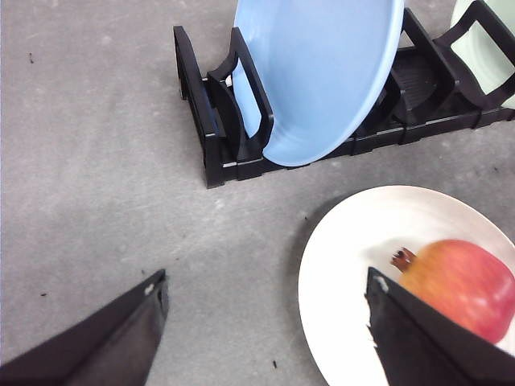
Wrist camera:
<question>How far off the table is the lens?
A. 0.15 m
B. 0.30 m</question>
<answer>B</answer>
